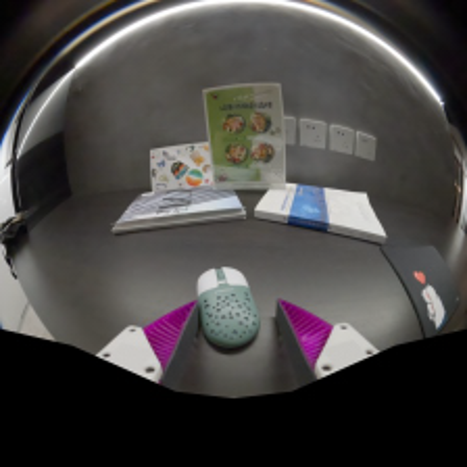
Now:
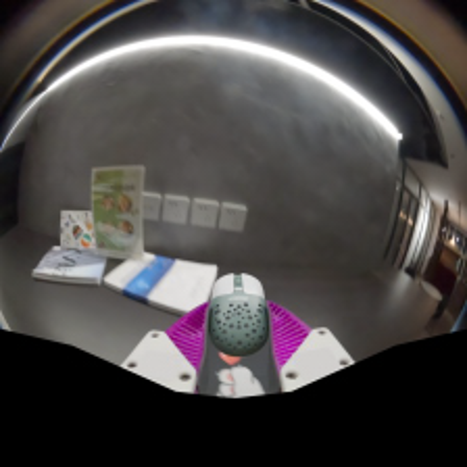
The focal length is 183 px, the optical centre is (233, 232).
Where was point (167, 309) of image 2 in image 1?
[350, 234]
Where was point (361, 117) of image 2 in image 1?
out of view
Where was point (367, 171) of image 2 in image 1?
out of view
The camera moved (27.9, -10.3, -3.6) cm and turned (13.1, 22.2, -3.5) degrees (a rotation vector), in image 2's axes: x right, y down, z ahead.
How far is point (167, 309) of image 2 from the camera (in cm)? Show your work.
Same point in image 1: (350, 234)
Lens distortion: too large to triangulate
Depth by eye: about 43.0 cm
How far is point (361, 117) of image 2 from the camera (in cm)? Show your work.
Same point in image 1: out of view, so can't triangulate
Depth by eye: about 63.8 cm
